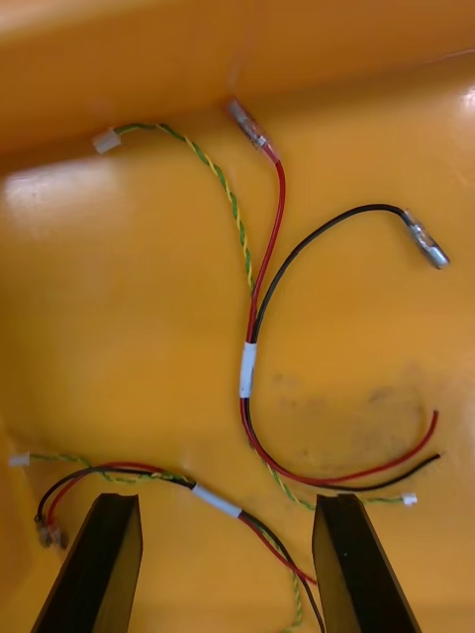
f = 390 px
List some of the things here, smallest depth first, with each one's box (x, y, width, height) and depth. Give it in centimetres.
1. wire harness: [228, 99, 221, 410]; 12.7 cm
2. wire harness: [9, 453, 316, 180]; 18.4 cm

